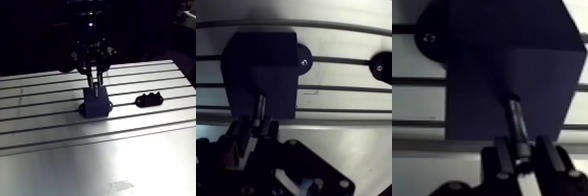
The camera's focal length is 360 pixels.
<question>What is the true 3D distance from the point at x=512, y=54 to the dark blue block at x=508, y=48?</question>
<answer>Looks like 5 millimetres.</answer>
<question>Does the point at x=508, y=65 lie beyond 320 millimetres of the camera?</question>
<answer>no</answer>
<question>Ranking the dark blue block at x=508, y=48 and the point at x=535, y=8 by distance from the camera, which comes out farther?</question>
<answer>The point at x=535, y=8 sits farther back.</answer>
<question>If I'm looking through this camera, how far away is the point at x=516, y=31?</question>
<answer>Roughly 193 millimetres from the viewpoint.</answer>
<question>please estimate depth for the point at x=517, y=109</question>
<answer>197 millimetres.</answer>
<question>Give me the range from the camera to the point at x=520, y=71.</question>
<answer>193 millimetres or so.</answer>
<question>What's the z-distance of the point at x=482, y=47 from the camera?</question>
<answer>Estimated at 181 millimetres.</answer>
